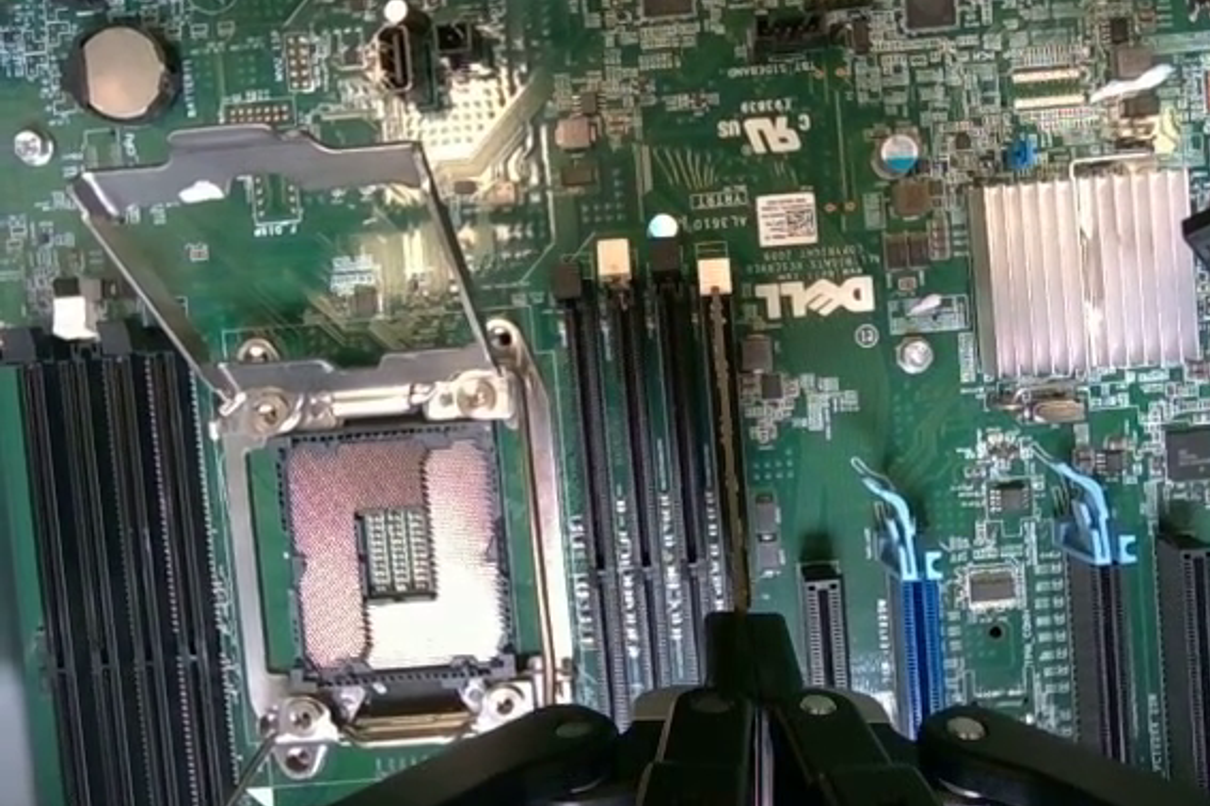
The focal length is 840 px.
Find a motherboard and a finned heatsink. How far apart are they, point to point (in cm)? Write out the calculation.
Motherboard: pixel (515, 291), depth ≈ 19.3 cm
Finned heatsink: pixel (1083, 261), depth ≈ 17.9 cm
Offset in the image plane ≈ 12.4 cm
Depth offset = 19.3 - 17.9 = 1.4 cm
Total distance = √(offset in the image plane² + depth offset²) = √(12.4² + 1.4²) = 12.5 cm
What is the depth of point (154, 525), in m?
0.193
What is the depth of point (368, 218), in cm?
19.3
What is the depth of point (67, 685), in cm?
19.5
